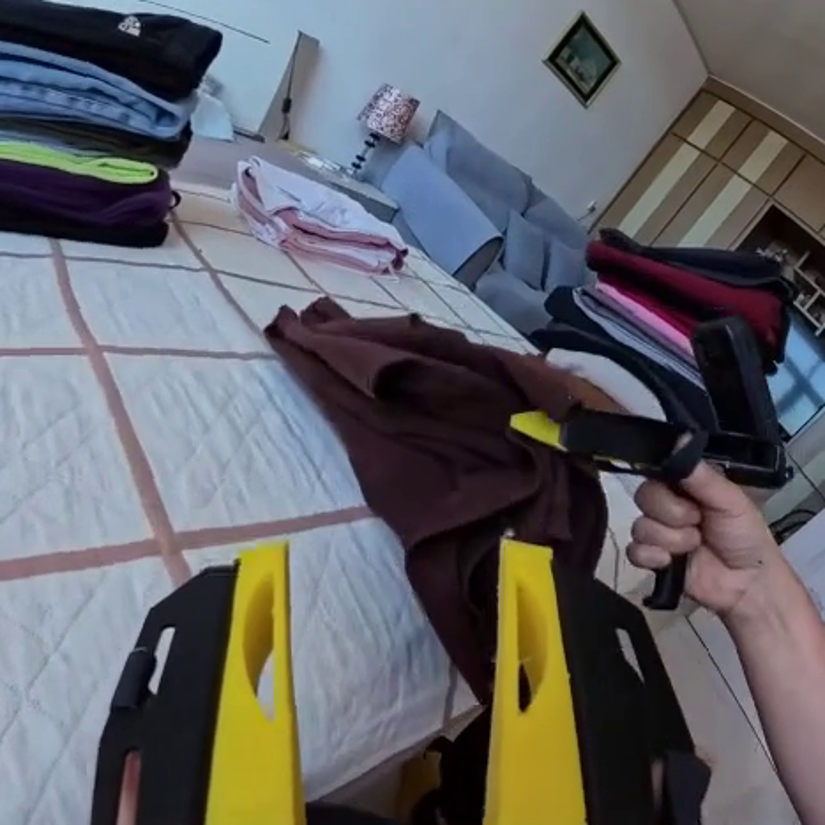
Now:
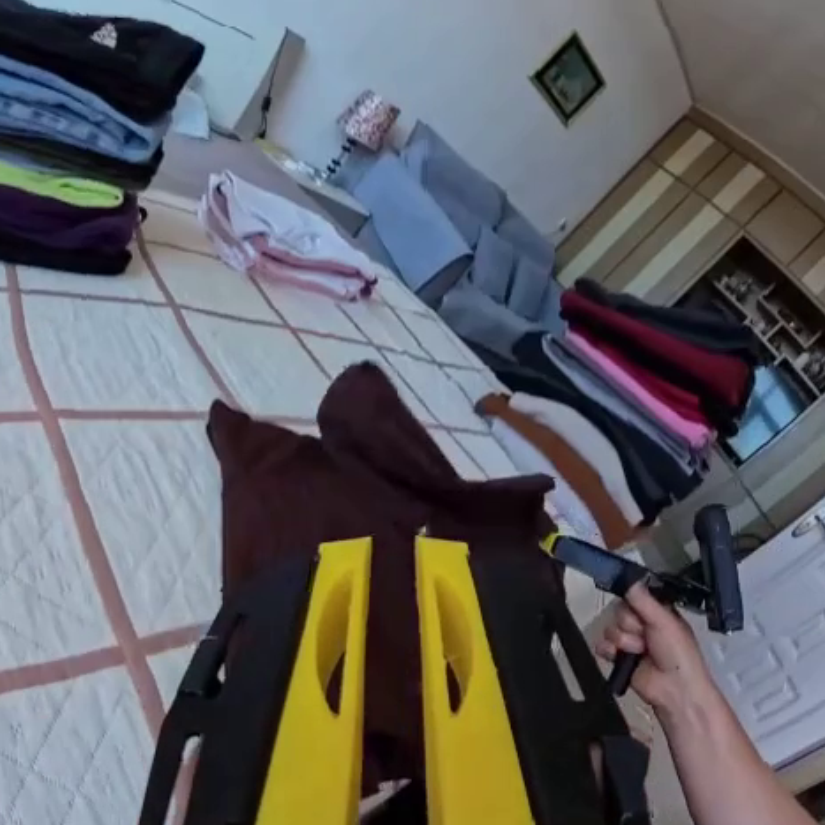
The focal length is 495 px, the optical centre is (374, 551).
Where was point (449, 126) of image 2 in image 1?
[468, 116]
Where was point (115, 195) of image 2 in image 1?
[150, 171]
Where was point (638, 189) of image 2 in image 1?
[664, 166]
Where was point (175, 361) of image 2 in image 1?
[214, 312]
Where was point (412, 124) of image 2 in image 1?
[432, 115]
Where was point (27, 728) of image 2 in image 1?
[56, 609]
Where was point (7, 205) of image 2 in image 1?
[47, 185]
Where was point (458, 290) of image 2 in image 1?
[491, 275]
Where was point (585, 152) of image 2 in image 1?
[607, 132]
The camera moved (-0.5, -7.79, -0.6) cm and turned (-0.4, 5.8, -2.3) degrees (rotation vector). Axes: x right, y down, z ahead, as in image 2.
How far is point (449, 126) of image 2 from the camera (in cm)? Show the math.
Match in image 1: (468, 116)
Lens distortion: too large to triangulate
Depth ≈ 242.7 cm
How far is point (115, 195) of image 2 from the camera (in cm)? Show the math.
Match in image 1: (150, 171)
Lens distortion: too large to triangulate
Depth ≈ 48.6 cm
